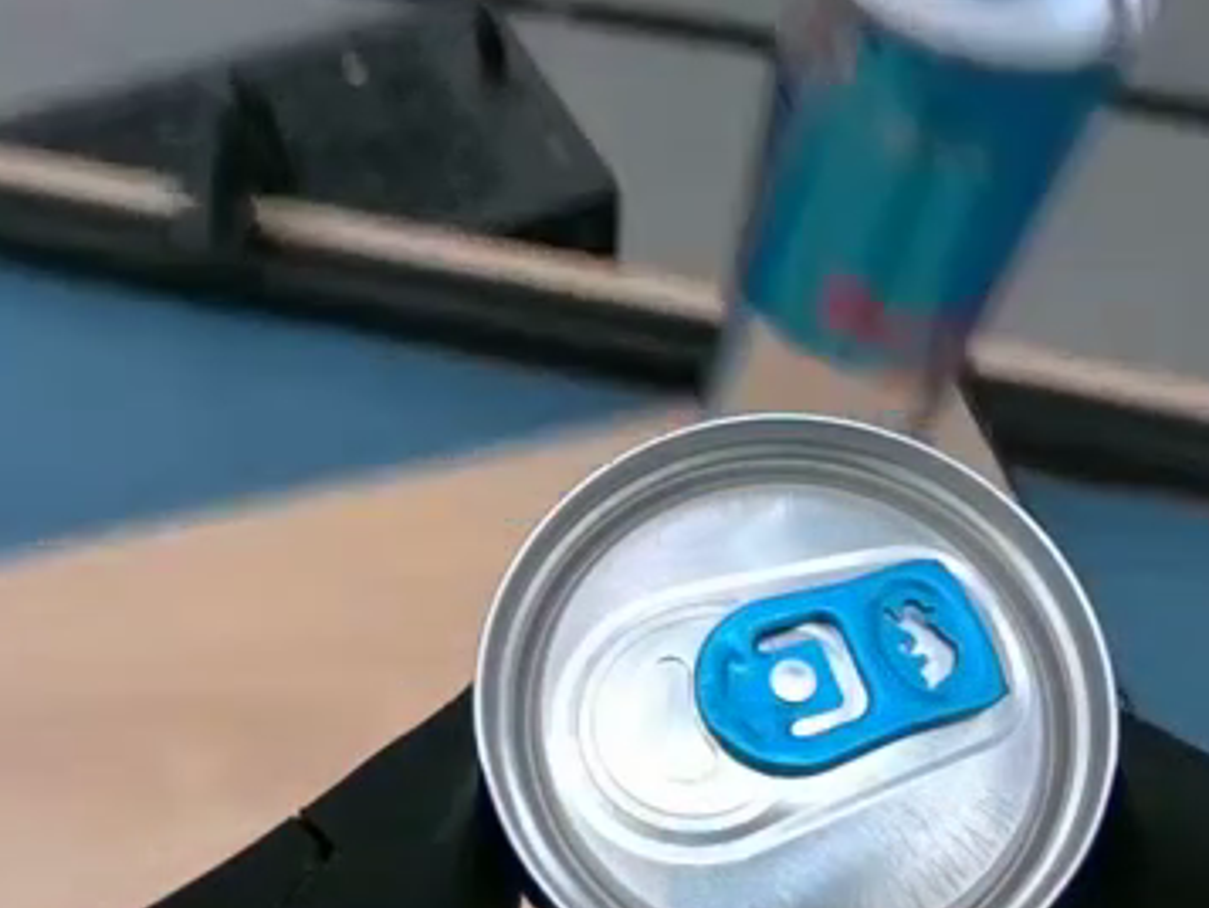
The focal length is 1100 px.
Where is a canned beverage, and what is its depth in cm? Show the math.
Position in the image: (797, 706)
Endpoints: (509, 839), (1087, 607)
Apparent span = √((1087 - 509)² + (839 - 607)²) = 623 px
True span ≈ 4.8 cm
Depth = focal length · true span / apparent span = 1100 · 4.8 / 623 = 8.5 cm
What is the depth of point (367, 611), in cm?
23.6
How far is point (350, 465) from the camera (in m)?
0.298
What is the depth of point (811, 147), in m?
0.172
